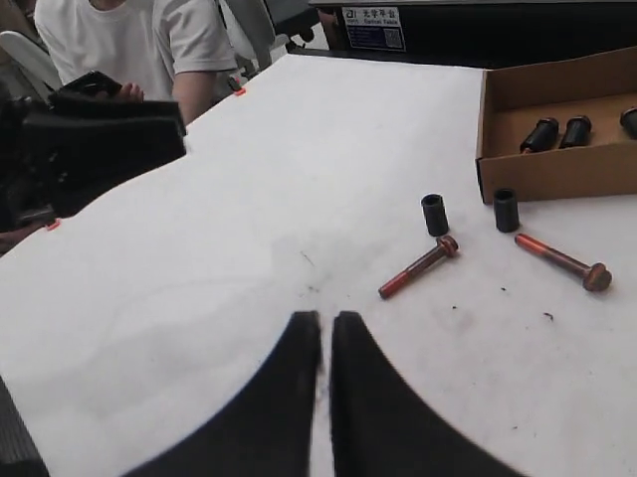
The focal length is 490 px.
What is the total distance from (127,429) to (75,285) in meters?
0.23

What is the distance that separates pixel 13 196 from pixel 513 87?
455 mm

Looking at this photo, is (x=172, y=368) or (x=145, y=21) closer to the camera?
(x=172, y=368)

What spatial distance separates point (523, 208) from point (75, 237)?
534mm

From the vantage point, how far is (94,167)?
237mm

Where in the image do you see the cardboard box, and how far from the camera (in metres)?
(556, 174), 0.393 metres

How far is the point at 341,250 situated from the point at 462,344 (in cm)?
14.5

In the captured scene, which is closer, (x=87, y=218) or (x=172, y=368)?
(x=172, y=368)

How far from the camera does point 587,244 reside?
36.0cm

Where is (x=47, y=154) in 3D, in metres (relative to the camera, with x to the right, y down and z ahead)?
(-0.132, -0.029, 0.231)

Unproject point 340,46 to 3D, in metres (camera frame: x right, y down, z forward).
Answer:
(0.028, -0.293, 0.838)

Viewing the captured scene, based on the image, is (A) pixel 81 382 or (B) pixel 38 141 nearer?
(B) pixel 38 141

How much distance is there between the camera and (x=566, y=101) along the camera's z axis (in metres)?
0.50

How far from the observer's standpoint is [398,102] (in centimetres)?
61.1

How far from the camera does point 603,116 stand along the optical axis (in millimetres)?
462

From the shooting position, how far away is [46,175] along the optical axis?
236 millimetres

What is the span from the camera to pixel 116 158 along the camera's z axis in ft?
0.79

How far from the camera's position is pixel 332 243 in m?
0.45
